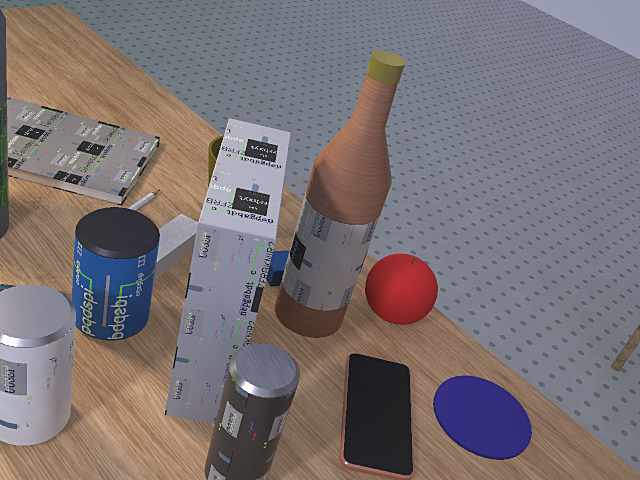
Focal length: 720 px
> Depth estimate for the can near (x=114, y=272), please.
around 0.638 m
> Camera distance of the coaster near (x=482, y=417)?
around 0.725 m
> What's the distance to the bottle near (x=340, y=210) from the camera position?
around 0.667 m
> Depth to the box near (x=228, y=265), please.
around 0.538 m
> How far away from the viewer does the spot at (x=289, y=240) sit?
around 0.889 m
> How far into the scene is the spot at (x=38, y=328), counting from the camera?
around 0.524 m
> Between the spot at (x=531, y=429) and the spot at (x=211, y=191), which is at greater depth?
the spot at (x=531, y=429)
